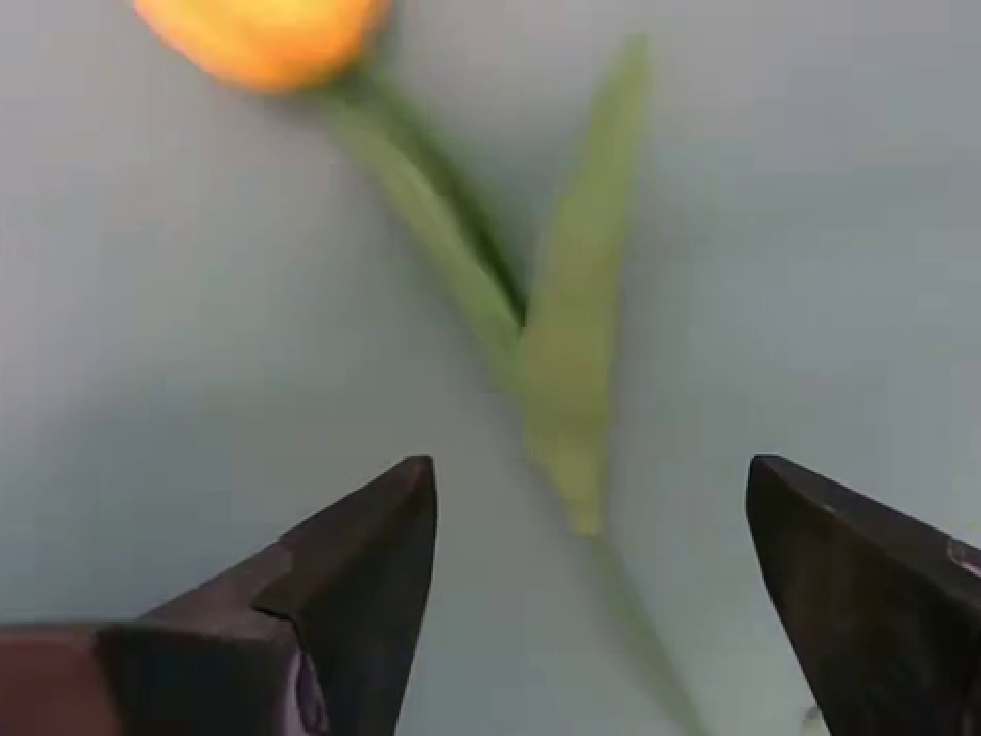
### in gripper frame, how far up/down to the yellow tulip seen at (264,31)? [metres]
You'd move 0.072 metres up.

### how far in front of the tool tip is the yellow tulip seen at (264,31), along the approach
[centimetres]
That'd be 2.5 centimetres.

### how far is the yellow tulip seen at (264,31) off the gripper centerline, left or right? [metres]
I'd say 0.055 metres left.

